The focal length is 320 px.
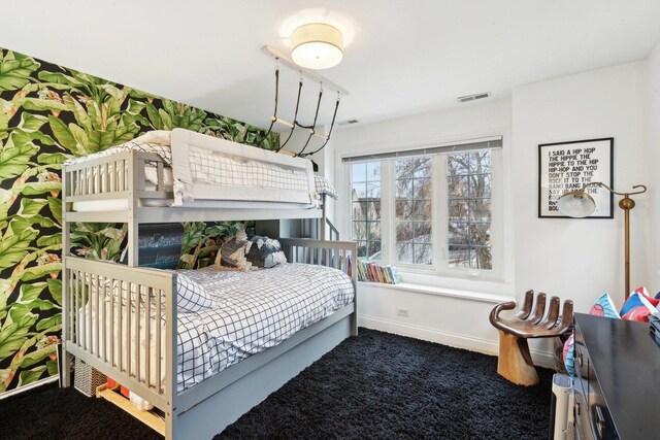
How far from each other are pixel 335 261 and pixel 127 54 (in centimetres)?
241

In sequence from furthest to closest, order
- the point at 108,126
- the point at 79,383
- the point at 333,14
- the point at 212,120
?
the point at 212,120 → the point at 108,126 → the point at 79,383 → the point at 333,14

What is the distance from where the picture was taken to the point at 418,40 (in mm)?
1893

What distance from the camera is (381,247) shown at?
11.9ft

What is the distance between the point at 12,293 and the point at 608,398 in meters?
3.04

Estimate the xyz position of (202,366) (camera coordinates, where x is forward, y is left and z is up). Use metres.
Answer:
(1.58, 0.64, -0.73)

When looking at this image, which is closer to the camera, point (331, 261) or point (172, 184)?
point (172, 184)

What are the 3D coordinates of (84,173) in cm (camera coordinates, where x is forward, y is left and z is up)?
(203, 158, 30)

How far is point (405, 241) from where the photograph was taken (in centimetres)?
350

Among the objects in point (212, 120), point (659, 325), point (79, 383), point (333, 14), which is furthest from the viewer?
point (212, 120)

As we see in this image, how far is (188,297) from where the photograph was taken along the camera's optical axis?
1.67 meters

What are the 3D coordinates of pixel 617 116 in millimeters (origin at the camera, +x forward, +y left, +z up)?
(2191, -1988, 714)

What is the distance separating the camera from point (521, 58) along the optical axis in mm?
2104

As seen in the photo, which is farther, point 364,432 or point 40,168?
point 40,168

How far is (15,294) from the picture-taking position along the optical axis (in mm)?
2090

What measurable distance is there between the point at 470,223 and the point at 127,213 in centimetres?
286

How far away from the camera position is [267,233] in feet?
12.2

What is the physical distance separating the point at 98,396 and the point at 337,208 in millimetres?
2733

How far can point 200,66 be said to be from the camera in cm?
223

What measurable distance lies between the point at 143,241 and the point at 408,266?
2590 millimetres

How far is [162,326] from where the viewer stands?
1572 millimetres

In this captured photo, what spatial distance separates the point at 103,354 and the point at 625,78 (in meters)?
3.79

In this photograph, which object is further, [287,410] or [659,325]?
[287,410]
